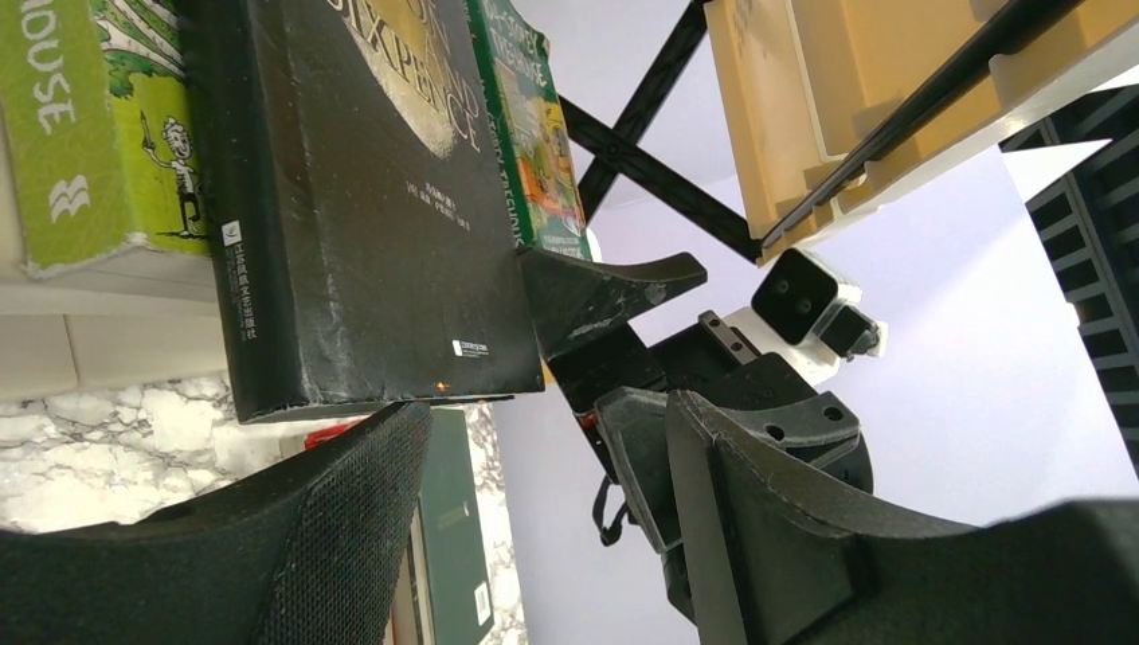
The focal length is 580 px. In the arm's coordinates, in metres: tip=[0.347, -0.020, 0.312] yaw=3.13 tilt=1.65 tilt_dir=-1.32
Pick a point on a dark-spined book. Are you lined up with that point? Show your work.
Dark-spined book: pixel (374, 298)
Going straight down, the gripper lands at: (455, 423)
Offset right in the picture ≈ -0.042 m
Offset up in the picture ≈ -0.002 m
Picture right, in the arm's axes = (cos(yaw), sin(yaw)) = (cos(3.13), sin(3.13)) = (-1.000, 0.012)
Picture up, in the arm's axes = (-sin(yaw), cos(yaw)) = (-0.012, -1.000)
Move = offset right * picture right + offset up * picture up = -0.042 * (-1.000, 0.012) + (-0.002) * (-0.012, -1.000) = (0.042, 0.001) m
Goal = tip + move = (0.347, -0.020) + (0.042, 0.001) = (0.389, -0.019) m
Length of the move = sqrt(0.042^2 + 0.001^2) = 0.042 m
Lined up (within 0.02 m)? 0.042 >= 0.02, so no
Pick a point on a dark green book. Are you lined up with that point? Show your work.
Dark green book: pixel (449, 503)
Going straight down, the gripper lands at: (455, 423)
Offset right in the picture ≈ 0.280 m
Offset up in the picture ≈ 0.233 m (measured parallel to the ground, though from here the point appears below the landing spot)
Picture right, in the arm's axes = (cos(yaw), sin(yaw)) = (cos(3.13), sin(3.13)) = (-1.000, 0.012)
Picture up, in the arm's axes = (-sin(yaw), cos(yaw)) = (-0.012, -1.000)
Move = offset right * picture right + offset up * picture up = 0.280 * (-1.000, 0.012) + 0.233 * (-0.012, -1.000) = (-0.283, -0.230) m
Goal = tip + move = (0.347, -0.020) + (-0.283, -0.230) = (0.064, -0.250) m
Length of the move = sqrt((-0.283)^2 + (-0.230)^2) = 0.365 m
Lined up (within 0.02 m)? 0.365 >= 0.02, so no
